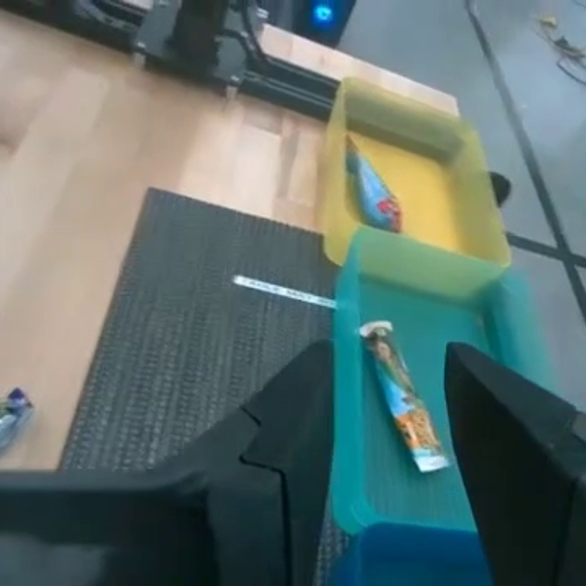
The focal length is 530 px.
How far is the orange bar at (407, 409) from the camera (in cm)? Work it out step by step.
Actual span: about 13.4 cm
Edge pixels: (371, 323), (433, 470)
Apparent span = sqrt((433 - 371)^2 + (470 - 323)^2) = 160 px
Distance = focal length * actual span / apparent span = 530 * 13.4 / 160 = 44.4 cm
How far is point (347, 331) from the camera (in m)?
0.433
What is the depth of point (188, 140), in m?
0.559
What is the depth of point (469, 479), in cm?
9.1
